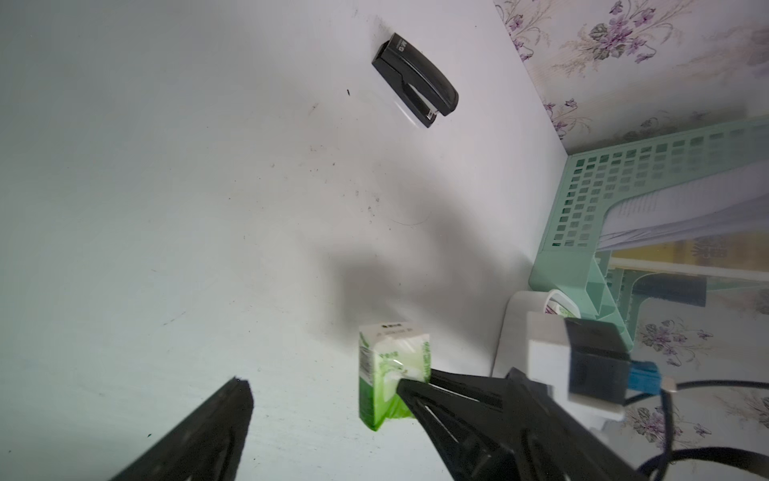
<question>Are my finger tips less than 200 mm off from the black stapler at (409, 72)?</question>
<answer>No</answer>
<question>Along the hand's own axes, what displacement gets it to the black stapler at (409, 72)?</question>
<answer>34 mm right / 105 mm up / 279 mm forward</answer>
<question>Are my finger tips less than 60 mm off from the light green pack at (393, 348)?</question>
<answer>No</answer>
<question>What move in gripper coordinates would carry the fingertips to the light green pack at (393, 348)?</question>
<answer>11 mm right / 78 mm down / 88 mm forward</answer>
